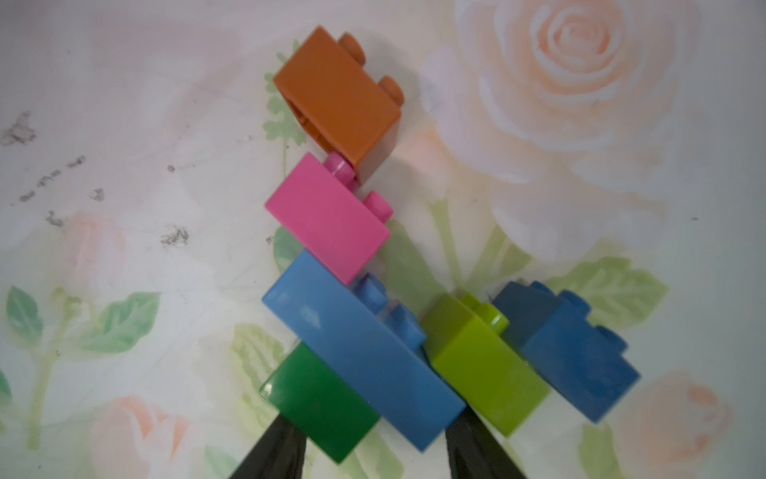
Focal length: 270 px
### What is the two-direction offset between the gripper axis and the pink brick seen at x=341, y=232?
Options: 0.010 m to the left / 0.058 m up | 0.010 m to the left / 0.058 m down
0.010 m to the left / 0.058 m up

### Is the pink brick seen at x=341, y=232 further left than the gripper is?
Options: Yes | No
Yes

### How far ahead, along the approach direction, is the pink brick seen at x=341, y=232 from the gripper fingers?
0.007 m

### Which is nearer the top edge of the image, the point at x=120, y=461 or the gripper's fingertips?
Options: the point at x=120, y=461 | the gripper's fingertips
the gripper's fingertips

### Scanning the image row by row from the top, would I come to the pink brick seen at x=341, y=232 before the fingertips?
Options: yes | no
yes

